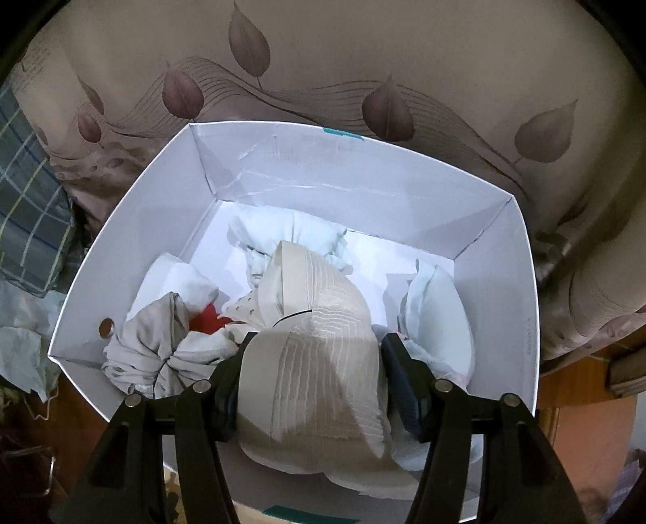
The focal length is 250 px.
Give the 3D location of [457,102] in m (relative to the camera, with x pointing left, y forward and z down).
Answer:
(-0.113, 0.153, -0.145)

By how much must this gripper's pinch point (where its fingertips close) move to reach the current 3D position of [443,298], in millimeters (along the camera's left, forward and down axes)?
(-89, 46, -17)

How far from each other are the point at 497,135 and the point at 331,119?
0.172m

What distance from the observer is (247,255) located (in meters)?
0.234

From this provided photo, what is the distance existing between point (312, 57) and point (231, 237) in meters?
0.196

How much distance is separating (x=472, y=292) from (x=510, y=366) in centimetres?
8.8

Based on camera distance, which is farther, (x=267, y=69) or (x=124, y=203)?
(x=267, y=69)

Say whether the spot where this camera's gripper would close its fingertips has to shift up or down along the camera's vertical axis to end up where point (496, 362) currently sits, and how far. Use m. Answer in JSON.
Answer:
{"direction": "down", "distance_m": 0.028}

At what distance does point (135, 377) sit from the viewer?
108 millimetres

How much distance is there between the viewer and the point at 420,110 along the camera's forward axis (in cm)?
18.0

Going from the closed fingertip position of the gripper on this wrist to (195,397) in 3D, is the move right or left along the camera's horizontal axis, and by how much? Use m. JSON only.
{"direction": "left", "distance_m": 0.041}

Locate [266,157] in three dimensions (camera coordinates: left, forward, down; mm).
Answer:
(50, 197, -100)

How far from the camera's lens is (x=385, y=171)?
180mm

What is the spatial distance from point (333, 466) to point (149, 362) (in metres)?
0.115

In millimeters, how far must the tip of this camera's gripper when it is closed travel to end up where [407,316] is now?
88

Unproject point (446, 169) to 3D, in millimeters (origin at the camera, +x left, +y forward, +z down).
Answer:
(-91, 159, -77)

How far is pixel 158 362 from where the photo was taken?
0.375 feet

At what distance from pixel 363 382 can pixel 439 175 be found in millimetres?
158

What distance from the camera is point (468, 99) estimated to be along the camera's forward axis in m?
0.144

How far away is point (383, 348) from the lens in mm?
99

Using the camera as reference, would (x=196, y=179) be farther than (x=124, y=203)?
Yes

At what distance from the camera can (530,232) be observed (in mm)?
270

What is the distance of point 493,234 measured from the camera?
7.04 inches

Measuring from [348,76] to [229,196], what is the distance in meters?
0.176
